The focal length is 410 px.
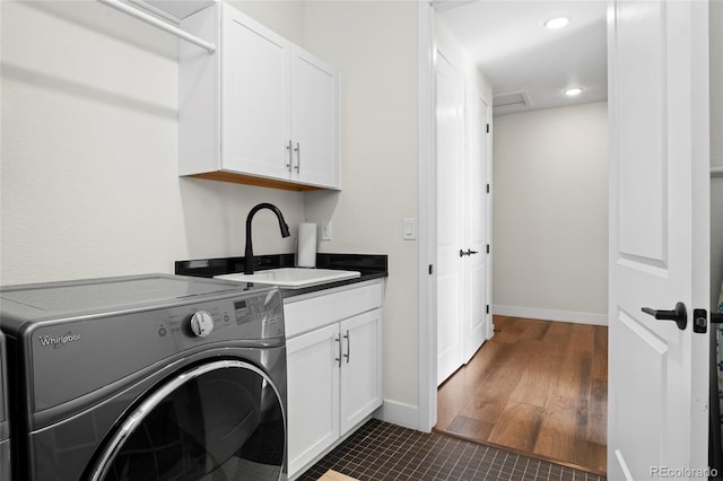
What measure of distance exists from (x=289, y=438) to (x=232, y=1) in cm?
199

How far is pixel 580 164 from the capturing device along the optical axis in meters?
4.52

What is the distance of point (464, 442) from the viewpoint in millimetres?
2045

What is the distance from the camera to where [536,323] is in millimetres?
4574

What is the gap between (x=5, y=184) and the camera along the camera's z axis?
1236 millimetres

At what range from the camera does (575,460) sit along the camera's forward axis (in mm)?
1871

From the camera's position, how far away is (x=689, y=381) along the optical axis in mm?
936

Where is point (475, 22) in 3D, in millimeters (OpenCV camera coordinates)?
(787, -1515, 2824)

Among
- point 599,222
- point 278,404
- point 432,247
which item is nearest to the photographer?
point 278,404

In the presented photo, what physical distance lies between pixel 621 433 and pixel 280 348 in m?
1.31

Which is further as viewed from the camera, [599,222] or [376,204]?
[599,222]

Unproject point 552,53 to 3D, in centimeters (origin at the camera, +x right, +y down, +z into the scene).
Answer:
(156, -153, 332)

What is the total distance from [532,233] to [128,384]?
4737 mm

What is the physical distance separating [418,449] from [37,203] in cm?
185

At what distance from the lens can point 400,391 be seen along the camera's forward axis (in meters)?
2.21

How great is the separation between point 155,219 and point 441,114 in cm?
186

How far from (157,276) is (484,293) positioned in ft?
10.1

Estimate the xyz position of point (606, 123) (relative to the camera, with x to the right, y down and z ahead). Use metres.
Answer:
(2.60, -1.24, 4.34)

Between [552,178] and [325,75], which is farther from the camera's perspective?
[552,178]

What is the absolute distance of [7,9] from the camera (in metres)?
1.25

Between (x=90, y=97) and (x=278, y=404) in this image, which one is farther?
(x=90, y=97)

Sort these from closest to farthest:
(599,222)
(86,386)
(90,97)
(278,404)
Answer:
(86,386)
(278,404)
(90,97)
(599,222)

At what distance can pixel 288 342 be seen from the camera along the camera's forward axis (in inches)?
62.0
